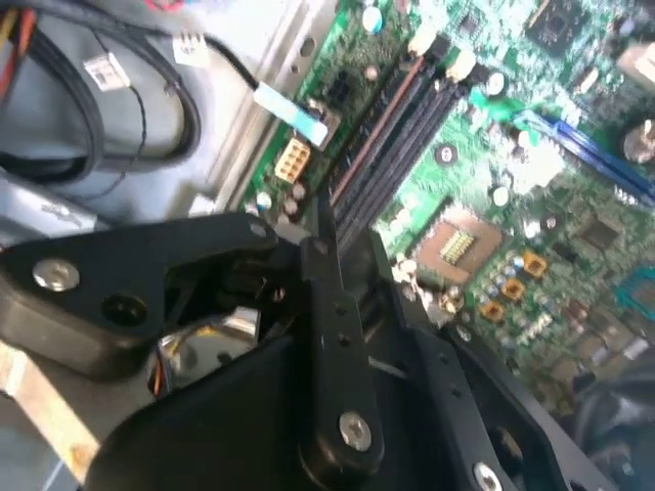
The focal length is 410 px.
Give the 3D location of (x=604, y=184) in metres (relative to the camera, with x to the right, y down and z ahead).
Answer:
(0.149, -0.032, 0.215)

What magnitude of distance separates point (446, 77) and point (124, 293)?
0.162m

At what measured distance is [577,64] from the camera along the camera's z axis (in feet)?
0.613

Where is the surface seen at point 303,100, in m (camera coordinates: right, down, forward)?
(-0.011, -0.068, 0.191)

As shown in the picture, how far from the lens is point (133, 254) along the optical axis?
0.255 feet

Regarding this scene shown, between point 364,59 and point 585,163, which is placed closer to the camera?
point 364,59

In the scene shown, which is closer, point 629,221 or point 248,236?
point 248,236

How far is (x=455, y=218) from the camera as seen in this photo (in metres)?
0.220

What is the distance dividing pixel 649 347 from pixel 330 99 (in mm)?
207

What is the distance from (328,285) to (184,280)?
34mm

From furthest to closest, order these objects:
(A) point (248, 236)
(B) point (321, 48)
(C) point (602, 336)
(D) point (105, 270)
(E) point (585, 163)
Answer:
(C) point (602, 336), (E) point (585, 163), (B) point (321, 48), (A) point (248, 236), (D) point (105, 270)

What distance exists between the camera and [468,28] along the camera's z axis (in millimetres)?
179

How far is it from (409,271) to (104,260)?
185mm

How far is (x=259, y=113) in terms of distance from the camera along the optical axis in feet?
0.670

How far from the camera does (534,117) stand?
0.188m

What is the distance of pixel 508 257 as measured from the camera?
0.763ft

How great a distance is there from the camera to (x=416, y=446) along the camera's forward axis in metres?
0.071

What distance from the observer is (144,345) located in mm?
64

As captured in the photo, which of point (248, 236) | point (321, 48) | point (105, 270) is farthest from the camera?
point (321, 48)

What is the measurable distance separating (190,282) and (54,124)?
0.172 metres

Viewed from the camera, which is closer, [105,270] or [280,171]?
[105,270]

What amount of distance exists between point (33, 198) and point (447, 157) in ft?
0.620

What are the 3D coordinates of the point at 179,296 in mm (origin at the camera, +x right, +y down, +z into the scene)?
(-31, 11, 86)
